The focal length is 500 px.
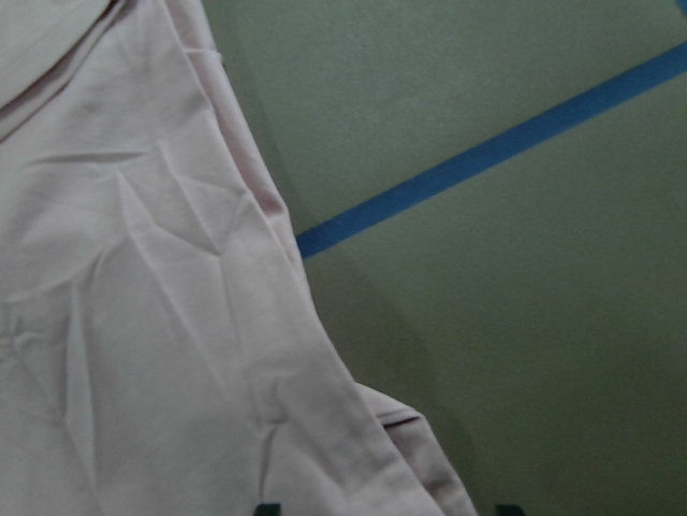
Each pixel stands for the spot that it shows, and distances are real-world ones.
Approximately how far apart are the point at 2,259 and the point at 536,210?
0.216 m

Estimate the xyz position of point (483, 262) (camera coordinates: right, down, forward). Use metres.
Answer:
(0.050, 0.002, 0.180)

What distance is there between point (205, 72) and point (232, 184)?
0.168ft

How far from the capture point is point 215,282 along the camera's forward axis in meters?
0.185

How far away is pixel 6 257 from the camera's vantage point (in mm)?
207

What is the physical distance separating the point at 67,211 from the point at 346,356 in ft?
0.421

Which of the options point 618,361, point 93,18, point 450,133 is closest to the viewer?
point 618,361

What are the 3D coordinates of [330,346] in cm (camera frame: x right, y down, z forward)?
(-0.5, 3.1, 16.9)

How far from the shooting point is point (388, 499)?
0.532 feet

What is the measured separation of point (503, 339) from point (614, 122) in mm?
89

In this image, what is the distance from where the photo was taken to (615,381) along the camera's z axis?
16.7cm

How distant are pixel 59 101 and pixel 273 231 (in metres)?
0.121

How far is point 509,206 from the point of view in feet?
0.597

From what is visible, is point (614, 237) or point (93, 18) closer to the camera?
point (614, 237)

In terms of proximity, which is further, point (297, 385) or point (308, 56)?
point (308, 56)

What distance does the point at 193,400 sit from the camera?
18.0 cm

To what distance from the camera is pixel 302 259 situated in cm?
18.9

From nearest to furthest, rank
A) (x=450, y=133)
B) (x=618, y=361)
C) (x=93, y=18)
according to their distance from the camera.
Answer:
(x=618, y=361)
(x=450, y=133)
(x=93, y=18)

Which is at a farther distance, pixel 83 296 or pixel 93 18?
pixel 93 18

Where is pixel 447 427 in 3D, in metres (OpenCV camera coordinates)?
(0.035, 0.059, 0.172)

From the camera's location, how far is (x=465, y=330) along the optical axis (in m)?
0.177

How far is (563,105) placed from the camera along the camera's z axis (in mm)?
185

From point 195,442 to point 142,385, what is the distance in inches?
1.18
